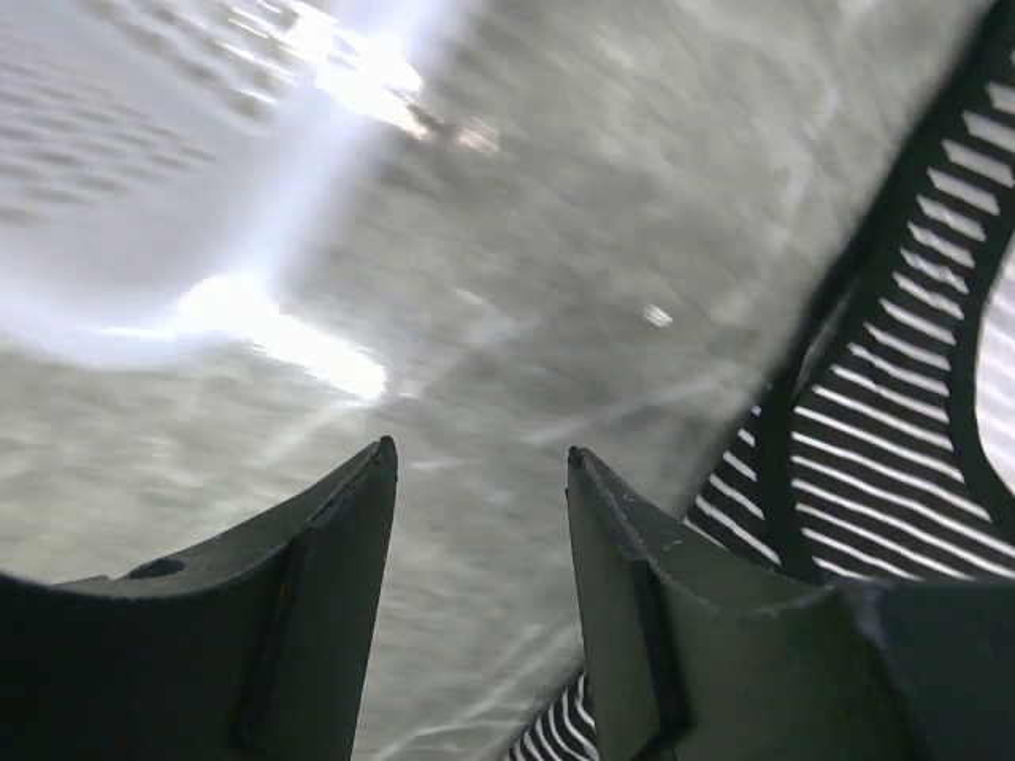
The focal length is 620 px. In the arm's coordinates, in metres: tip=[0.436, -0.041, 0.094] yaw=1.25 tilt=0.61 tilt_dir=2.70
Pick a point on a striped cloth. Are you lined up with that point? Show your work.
Striped cloth: at (873, 471)
Going straight down, the gripper lands at: (473, 372)
Offset right in the picture ≈ 0.159 m
Offset up in the picture ≈ -0.042 m
Picture right, in the arm's axes = (cos(yaw), sin(yaw)) = (cos(1.25), sin(1.25)) = (0.315, 0.949)
Picture up, in the arm's axes = (-sin(yaw), cos(yaw)) = (-0.949, 0.315)
Move = offset right × picture right + offset up × picture up = 0.159 × (0.315, 0.949) + (-0.042) × (-0.949, 0.315) = (0.090, 0.138) m
Goal = tip + move = (0.436, -0.041) + (0.090, 0.138) = (0.526, 0.097) m
Distance to move = √(0.090² + 0.138²) = 0.165 m
Lined up (within 0.02 m)? 0.165 ≥ 0.02, so no
